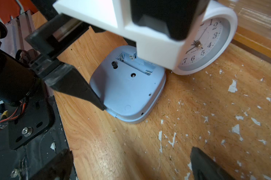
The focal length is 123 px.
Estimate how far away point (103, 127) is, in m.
0.178
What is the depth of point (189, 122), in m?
0.157
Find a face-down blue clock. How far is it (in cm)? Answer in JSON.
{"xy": [129, 92], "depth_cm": 14.1}
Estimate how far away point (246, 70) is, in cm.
17.2
